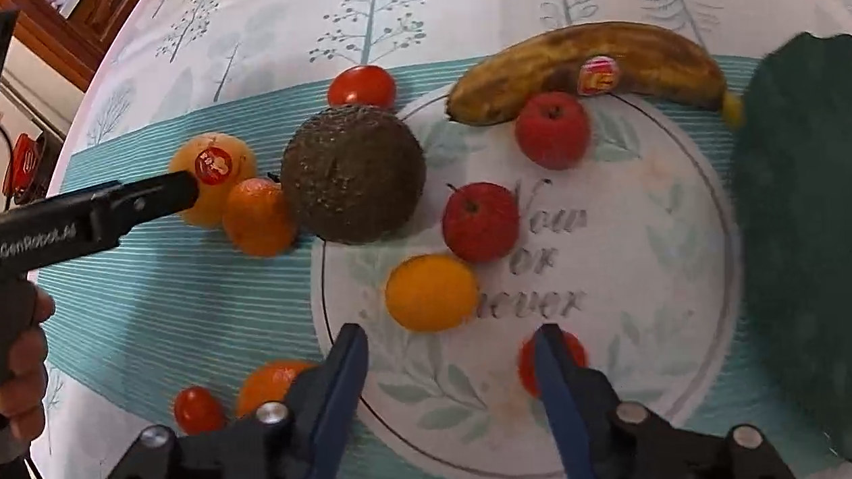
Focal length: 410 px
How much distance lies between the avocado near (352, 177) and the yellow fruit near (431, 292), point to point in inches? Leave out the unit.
2.1

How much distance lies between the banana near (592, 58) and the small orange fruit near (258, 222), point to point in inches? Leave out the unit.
6.9

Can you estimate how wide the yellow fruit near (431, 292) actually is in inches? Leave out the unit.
1.5

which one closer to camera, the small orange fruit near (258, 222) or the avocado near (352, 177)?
avocado

